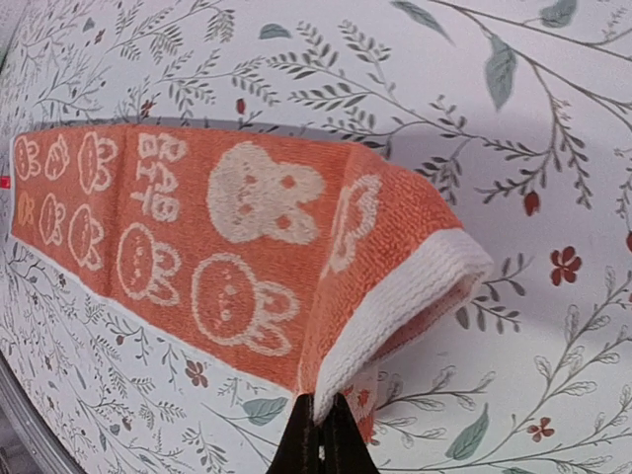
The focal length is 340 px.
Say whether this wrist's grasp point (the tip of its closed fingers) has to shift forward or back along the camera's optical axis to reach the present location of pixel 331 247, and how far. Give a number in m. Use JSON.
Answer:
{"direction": "forward", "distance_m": 0.048}

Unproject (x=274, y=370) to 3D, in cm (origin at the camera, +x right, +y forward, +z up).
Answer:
(-2.2, 16.2, -7.0)

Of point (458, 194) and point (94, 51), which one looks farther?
point (94, 51)

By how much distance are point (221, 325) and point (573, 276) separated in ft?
0.571

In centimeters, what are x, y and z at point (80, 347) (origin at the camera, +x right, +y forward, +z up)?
(-21.5, 24.1, -10.2)

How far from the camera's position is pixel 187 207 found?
0.180 m

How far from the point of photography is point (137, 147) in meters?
0.197

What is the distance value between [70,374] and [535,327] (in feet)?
1.243

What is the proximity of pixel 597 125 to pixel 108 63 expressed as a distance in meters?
0.346

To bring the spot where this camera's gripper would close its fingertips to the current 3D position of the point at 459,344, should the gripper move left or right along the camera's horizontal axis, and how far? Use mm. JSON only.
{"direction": "right", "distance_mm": 61}

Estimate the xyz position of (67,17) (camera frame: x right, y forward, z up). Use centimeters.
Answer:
(-31.5, 28.0, 27.4)

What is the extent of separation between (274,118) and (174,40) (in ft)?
0.378

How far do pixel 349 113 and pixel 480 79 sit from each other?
0.065 metres

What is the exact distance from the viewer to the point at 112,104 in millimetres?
222

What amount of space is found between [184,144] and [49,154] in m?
0.194

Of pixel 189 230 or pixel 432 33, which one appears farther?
pixel 189 230

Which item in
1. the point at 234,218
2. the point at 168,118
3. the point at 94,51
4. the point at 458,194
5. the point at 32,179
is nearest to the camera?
the point at 458,194

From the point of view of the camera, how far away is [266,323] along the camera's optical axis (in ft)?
0.530

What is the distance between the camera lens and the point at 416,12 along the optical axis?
0.139m

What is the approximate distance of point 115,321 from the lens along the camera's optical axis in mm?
218

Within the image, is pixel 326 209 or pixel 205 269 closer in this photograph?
pixel 326 209

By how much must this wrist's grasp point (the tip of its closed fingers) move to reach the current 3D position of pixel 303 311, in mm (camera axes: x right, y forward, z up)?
(-8, 61, 17)

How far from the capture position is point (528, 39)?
0.392 feet

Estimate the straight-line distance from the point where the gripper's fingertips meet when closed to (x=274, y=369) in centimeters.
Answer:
7.4

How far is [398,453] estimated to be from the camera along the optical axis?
0.142 metres

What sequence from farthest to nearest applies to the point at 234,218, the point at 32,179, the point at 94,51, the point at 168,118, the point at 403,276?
the point at 32,179 > the point at 94,51 > the point at 168,118 > the point at 234,218 > the point at 403,276

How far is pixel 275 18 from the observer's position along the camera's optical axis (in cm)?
16.8
